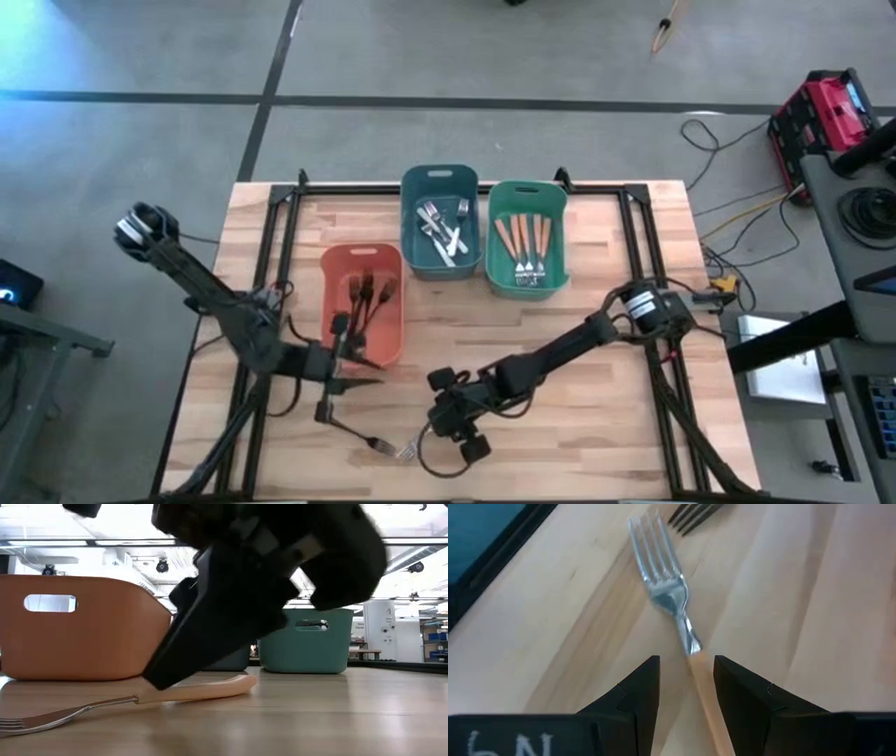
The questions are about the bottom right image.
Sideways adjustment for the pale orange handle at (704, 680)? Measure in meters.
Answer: Right: 0.007 m.
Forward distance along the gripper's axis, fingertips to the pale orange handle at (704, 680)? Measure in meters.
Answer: 0.008 m.
